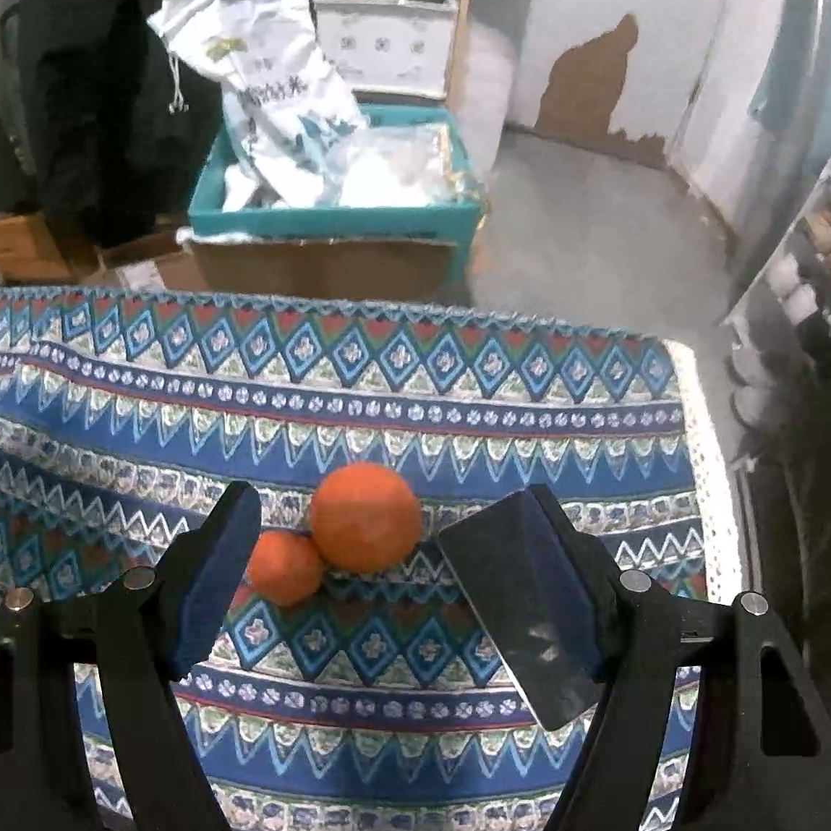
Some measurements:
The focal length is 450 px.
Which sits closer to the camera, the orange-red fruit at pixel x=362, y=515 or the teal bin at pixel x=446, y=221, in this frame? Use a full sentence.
Between the orange-red fruit at pixel x=362, y=515 and the teal bin at pixel x=446, y=221, the one more in the foreground is the orange-red fruit.
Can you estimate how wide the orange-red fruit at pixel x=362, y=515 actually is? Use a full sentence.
The width of the orange-red fruit at pixel x=362, y=515 is 6.3 cm.
